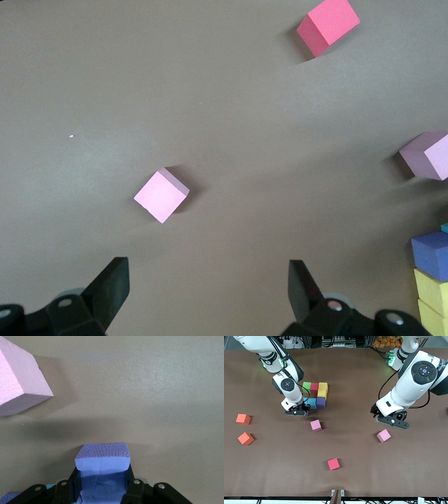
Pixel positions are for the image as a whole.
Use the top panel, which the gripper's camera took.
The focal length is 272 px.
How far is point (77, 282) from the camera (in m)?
0.506
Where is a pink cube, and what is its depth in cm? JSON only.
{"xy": [162, 195], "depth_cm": 43.3}
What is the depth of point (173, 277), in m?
0.511
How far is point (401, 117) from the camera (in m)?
0.492
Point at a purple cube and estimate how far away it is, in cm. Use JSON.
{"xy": [431, 253], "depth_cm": 46.9}
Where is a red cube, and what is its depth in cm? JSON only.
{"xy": [328, 24], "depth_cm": 41.5}
